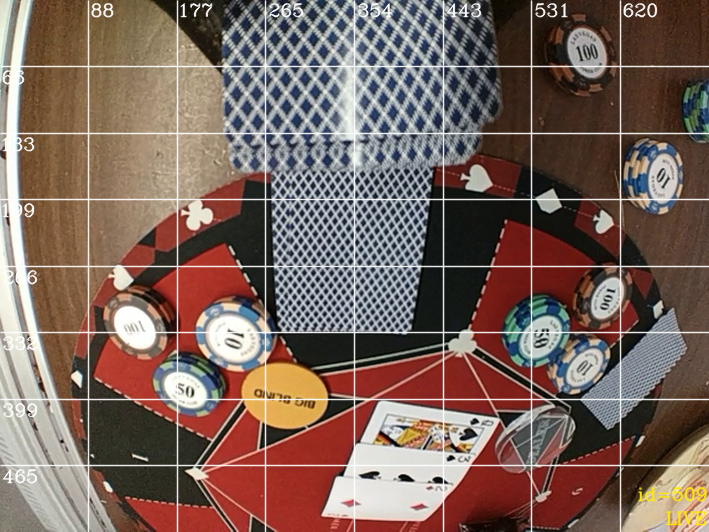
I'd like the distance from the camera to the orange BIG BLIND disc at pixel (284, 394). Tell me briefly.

Its depth is about 19.4 cm.

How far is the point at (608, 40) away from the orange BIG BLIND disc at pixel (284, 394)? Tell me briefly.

Close to 25.6 cm.

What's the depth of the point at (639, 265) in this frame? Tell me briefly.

Close to 18.2 cm.

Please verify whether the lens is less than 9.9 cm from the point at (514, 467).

No

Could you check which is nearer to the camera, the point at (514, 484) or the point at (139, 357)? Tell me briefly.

I'd say the point at (139, 357).

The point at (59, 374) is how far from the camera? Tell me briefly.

The camera is 19.8 cm from the point at (59, 374).

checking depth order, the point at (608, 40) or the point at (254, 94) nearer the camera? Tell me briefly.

Pretty sure it's the point at (254, 94).

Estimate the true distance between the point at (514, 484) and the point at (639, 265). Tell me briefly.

I get 19.4 cm.

